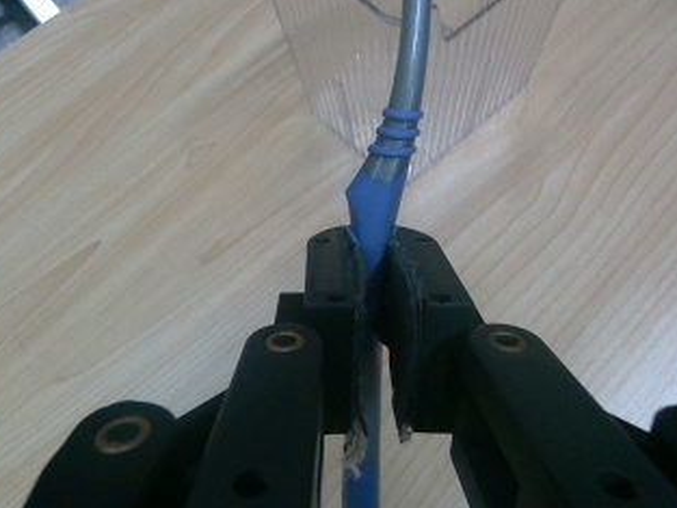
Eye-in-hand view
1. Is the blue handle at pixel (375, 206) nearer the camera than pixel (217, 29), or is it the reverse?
The blue handle at pixel (375, 206).
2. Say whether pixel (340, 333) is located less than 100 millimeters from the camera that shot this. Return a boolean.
True
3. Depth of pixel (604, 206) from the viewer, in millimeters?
228 millimeters.
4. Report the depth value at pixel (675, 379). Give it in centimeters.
19.4 centimeters.
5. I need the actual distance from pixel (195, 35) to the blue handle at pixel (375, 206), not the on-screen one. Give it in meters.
0.276 meters.
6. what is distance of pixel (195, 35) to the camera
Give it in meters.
0.312 meters.
